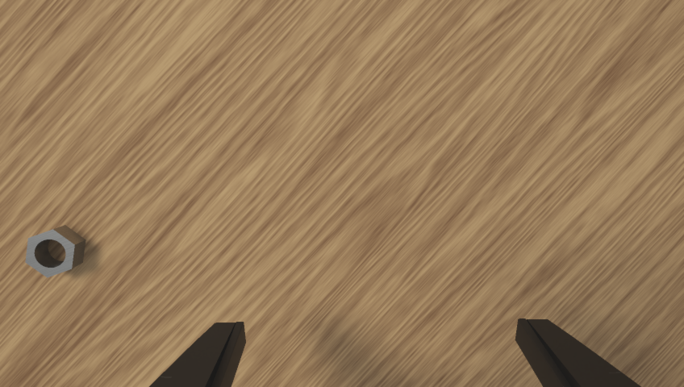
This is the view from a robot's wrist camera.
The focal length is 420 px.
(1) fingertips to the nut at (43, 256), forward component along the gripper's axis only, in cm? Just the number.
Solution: 3
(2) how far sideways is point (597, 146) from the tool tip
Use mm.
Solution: 99 right
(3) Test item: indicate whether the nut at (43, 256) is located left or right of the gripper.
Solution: left
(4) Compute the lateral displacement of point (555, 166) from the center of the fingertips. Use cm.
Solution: 8 right
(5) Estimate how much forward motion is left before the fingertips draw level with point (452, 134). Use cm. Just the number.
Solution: 7
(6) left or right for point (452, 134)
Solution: right
